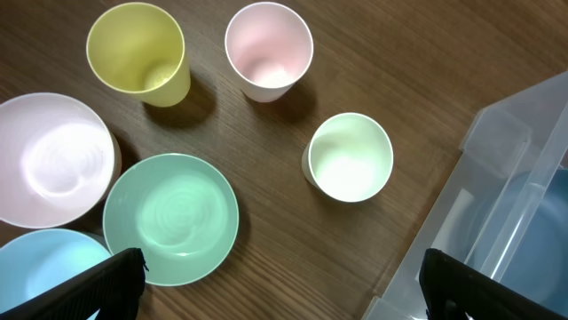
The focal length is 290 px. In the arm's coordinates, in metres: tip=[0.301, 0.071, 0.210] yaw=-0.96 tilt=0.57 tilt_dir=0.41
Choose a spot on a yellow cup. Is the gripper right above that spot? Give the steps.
Yellow cup: pixel (137, 58)
Spot straight below the gripper: (257, 211)
Gap right in the picture ≈ -0.125 m
Gap up in the picture ≈ 0.156 m
Picture right, in the arm's axes = (cos(yaw), sin(yaw)) = (cos(-0.96), sin(-0.96)) = (0.574, -0.819)
Picture up, in the arm's axes = (-sin(yaw), cos(yaw)) = (0.819, 0.574)
Move = gap right × picture right + gap up × picture up = -0.125 × (0.574, -0.819) + 0.156 × (0.819, 0.574) = (0.056, 0.192) m
Goal = tip + move = (0.301, 0.071) + (0.056, 0.192) = (0.357, 0.263) m
Distance to move = √(0.056² + 0.192²) = 0.200 m
Lined up (within 0.02 m)? 0.200 ≥ 0.02, so no
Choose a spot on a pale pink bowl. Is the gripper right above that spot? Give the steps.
Pale pink bowl: pixel (59, 152)
Spot straight below the gripper: (257, 211)
Gap right in the picture ≈ -0.205 m
Gap up in the picture ≈ 0.061 m
Picture right, in the arm's axes = (cos(yaw), sin(yaw)) = (cos(-0.96), sin(-0.96)) = (0.574, -0.819)
Picture up, in the arm's axes = (-sin(yaw), cos(yaw)) = (0.819, 0.574)
Move = gap right × picture right + gap up × picture up = -0.205 × (0.574, -0.819) + 0.061 × (0.819, 0.574) = (-0.068, 0.203) m
Goal = tip + move = (0.301, 0.071) + (-0.068, 0.203) = (0.233, 0.274) m
Distance to move = √((-0.068)² + 0.203²) = 0.214 m
Lined up (within 0.02 m)? 0.214 ≥ 0.02, so no
